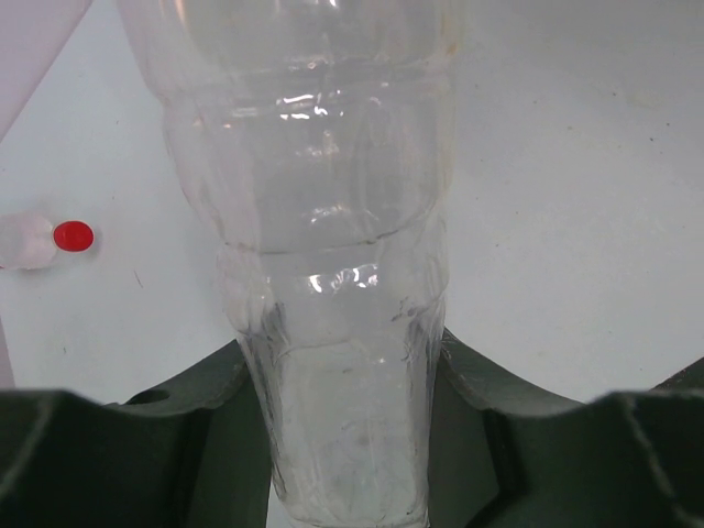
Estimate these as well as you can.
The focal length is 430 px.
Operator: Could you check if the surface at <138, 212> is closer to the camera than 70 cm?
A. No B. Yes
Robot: B
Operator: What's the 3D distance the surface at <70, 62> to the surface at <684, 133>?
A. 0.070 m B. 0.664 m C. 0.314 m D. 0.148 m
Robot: B
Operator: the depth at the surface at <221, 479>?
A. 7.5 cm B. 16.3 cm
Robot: A
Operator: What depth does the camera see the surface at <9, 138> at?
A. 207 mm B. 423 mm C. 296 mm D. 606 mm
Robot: D
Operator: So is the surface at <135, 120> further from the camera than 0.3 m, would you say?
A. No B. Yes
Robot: B
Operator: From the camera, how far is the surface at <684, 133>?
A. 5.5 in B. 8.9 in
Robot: B
